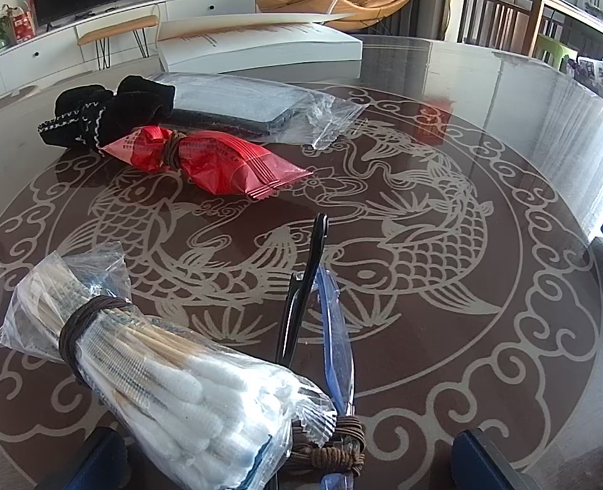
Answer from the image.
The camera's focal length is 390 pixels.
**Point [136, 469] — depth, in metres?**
0.098 metres.

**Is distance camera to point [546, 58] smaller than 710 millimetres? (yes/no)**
No.

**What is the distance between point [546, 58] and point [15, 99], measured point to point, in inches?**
121.3 inches.

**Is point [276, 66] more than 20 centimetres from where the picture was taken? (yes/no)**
Yes.

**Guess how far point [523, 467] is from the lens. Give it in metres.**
0.100 metres.

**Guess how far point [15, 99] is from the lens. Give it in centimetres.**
186.9 centimetres.

